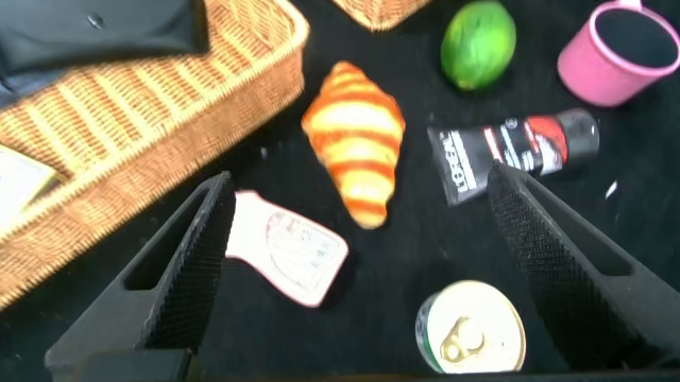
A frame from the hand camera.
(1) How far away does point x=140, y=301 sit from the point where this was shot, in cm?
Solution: 7 cm
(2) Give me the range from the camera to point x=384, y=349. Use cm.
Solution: 25 cm
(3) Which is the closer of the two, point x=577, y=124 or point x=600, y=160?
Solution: Point x=577, y=124
